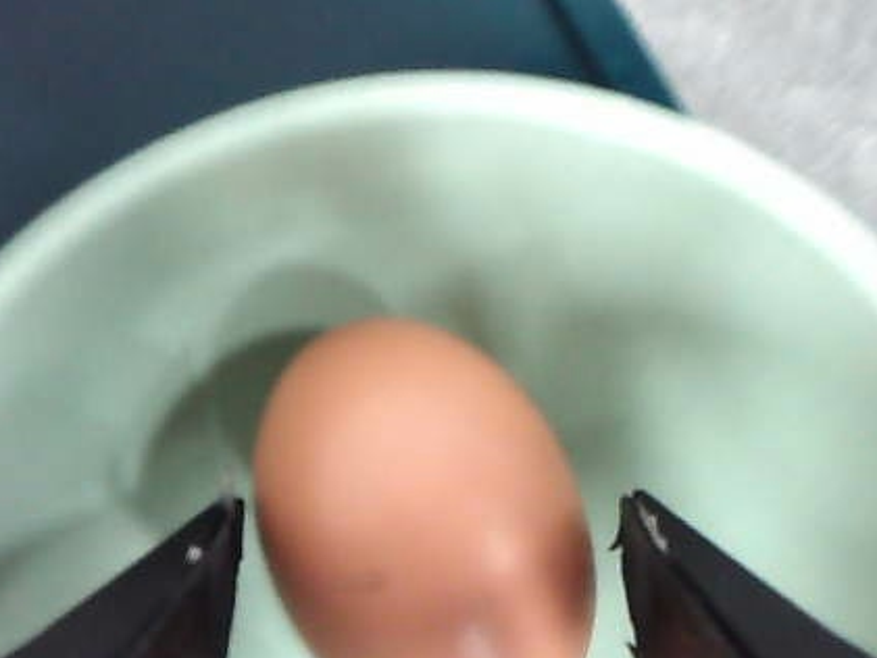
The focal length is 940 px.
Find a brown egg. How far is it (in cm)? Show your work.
Location: (421, 517)
Opposite edges: (278, 583), (573, 485)
Size in the image = √((573 - 278)² + (583 - 485)²) = 311 px
True size ≈ 3.9 cm
Depth = focal length · true size / size in the image = 940 · 3.9 / 311 = 11.8 cm
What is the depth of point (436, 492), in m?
0.110
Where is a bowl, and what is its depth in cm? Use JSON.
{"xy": [728, 350], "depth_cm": 13.9}
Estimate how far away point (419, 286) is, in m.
0.152
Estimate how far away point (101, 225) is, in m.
0.111
